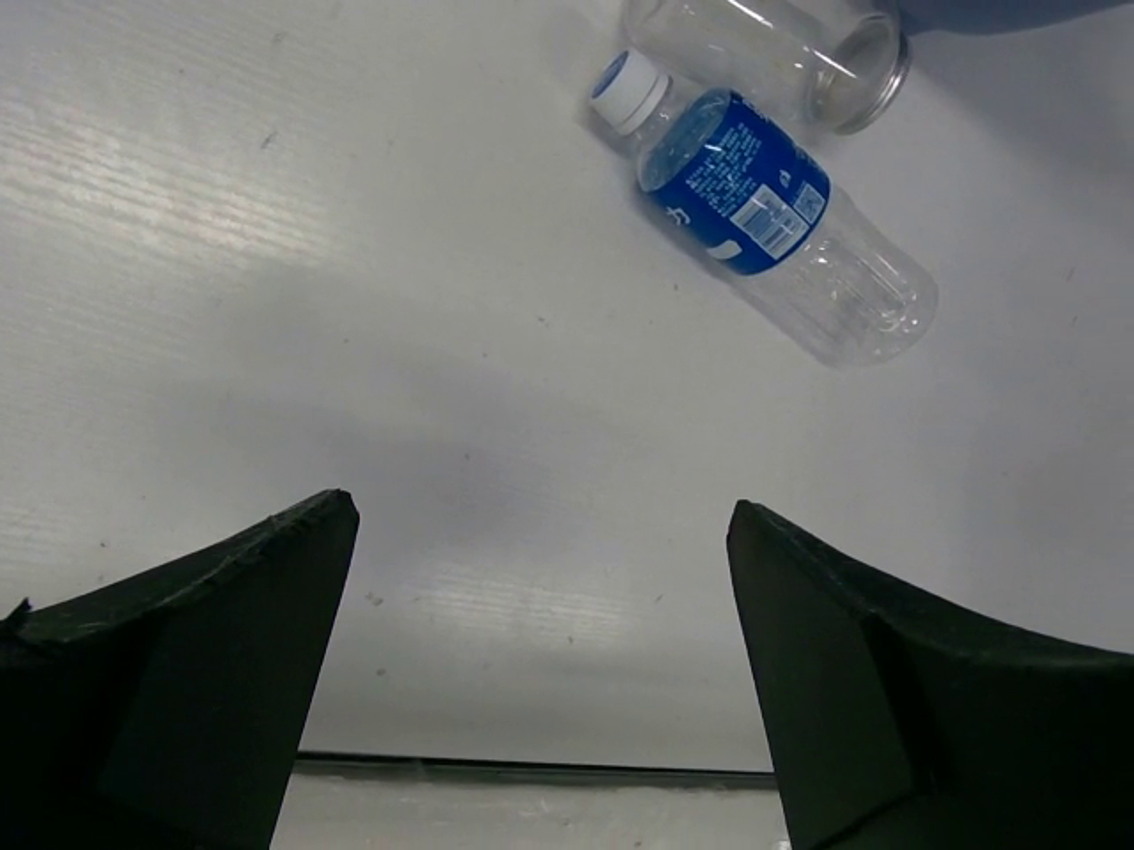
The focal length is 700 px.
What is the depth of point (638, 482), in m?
0.385
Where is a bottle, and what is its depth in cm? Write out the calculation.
Position in the image: (730, 177)
Opposite edges: (711, 255), (809, 156)
Apparent size = sqrt((809 - 711)**2 + (255 - 156)**2) = 139 px
Real size ~ 6.2 cm
Distance = focal length * real size / apparent size = 700 * 6.2 / 139 = 31.2 cm
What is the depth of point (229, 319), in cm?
29.0
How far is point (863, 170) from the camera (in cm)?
40.2
